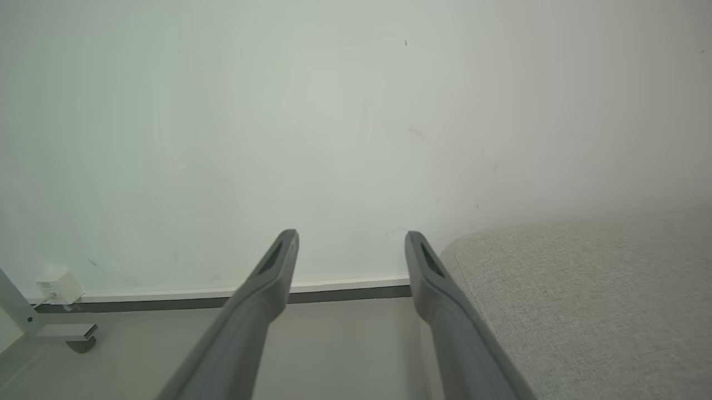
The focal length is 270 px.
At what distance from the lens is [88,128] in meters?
0.550

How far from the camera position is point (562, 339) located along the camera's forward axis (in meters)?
0.216

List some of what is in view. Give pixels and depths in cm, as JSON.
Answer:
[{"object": "wall", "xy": [278, 111], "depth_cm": 52.4}]

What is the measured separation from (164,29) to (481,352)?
2.155 ft

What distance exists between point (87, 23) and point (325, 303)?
767 millimetres

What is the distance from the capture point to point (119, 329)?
28.98 inches

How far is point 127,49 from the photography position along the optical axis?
0.479 metres

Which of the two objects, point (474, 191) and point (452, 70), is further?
point (474, 191)

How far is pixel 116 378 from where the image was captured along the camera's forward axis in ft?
1.991

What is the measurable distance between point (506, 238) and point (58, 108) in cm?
87.3

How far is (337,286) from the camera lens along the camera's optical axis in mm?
707

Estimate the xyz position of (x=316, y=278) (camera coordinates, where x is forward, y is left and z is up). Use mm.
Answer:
(714, 101, -150)

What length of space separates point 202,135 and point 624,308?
68.1cm

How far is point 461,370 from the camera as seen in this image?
60 mm

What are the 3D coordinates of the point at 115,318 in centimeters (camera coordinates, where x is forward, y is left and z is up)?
(77.1, 70.2, -28.8)

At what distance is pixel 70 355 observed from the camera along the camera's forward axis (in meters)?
0.670

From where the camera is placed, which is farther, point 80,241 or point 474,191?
point 80,241

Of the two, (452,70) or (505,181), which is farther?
(505,181)
